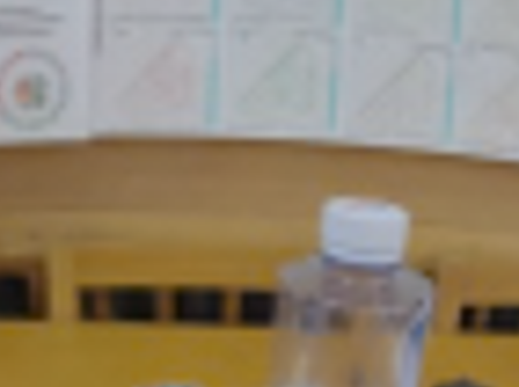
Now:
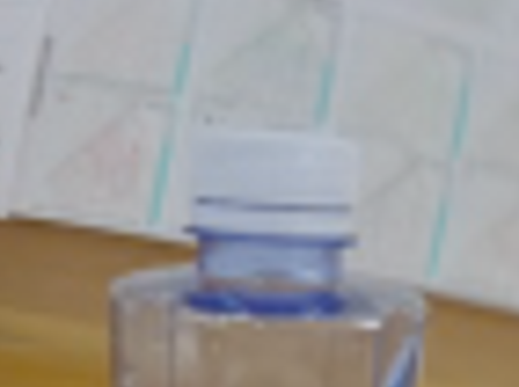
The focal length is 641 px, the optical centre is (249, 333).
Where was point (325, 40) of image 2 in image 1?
out of view
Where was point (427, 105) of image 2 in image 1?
[427, 1]
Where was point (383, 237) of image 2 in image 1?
[403, 114]
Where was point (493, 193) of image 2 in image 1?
[492, 68]
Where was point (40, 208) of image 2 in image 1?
[114, 127]
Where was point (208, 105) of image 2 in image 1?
[242, 24]
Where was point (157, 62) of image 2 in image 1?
out of view
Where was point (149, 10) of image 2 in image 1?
out of view
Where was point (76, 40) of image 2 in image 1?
out of view
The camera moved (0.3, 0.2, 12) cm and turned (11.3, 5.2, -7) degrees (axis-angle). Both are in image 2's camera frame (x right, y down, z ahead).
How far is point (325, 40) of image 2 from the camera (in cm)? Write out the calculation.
Same point in image 1: out of view, so can't triangulate
Estimated depth ≈ 50.6 cm
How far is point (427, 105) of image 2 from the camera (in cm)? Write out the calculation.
Same point in image 1: (427, 1)
Lens distortion: too large to triangulate
Estimated depth ≈ 52.4 cm
